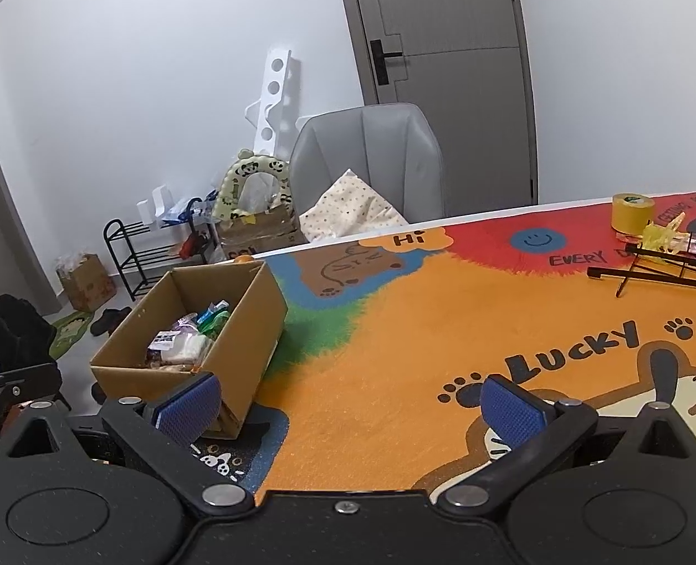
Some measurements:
**Question:** which of the spot at pixel (190, 486) and the spot at pixel (354, 347) does the camera see from farther away
**Answer:** the spot at pixel (354, 347)

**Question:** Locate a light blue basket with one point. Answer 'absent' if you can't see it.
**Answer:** absent

**Question:** Check whether the spot at pixel (299, 478) lies at a greater depth than the spot at pixel (522, 20).
**Answer:** nope

**Question:** Any table mat in view?
**Answer:** yep

